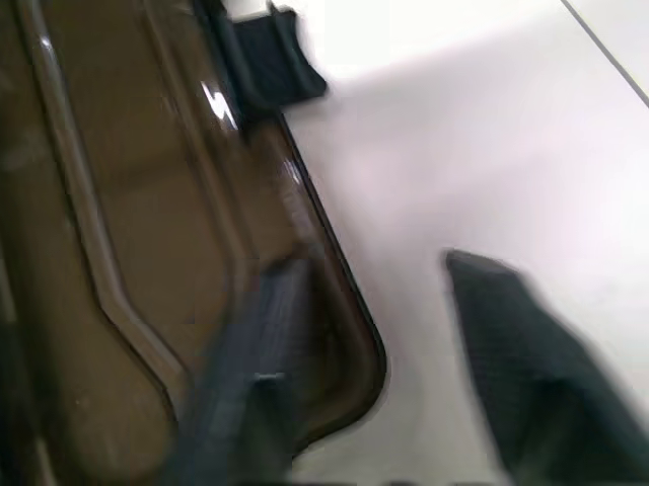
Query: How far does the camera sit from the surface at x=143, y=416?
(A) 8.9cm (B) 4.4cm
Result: A
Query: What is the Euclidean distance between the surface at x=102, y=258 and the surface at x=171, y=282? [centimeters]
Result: 1.9cm
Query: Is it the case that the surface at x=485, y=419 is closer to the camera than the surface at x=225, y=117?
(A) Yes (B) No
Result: A
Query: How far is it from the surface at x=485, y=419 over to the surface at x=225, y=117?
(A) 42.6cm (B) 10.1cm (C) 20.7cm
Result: B
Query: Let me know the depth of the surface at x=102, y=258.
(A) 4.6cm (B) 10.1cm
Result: B
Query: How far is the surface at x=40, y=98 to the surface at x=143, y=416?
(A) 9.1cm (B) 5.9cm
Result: A
